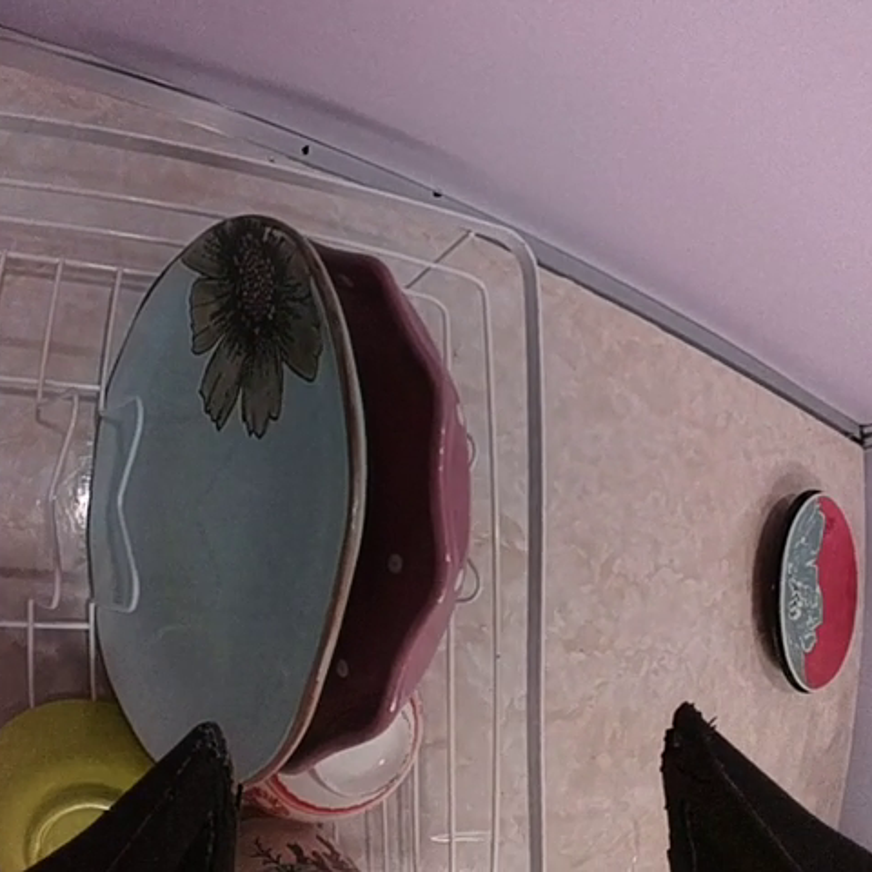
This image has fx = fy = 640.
Centering the tool tip on the dish rack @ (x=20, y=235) calls for a sideways translation of 22cm left.
To center on the pale teal plate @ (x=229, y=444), the arm must translate left.
The TCP, moving up or down in the tool frame to center on the dish rack, needs to go 6cm up.
In the gripper's forward direction, the gap from the tips to the dish rack measures 23cm.
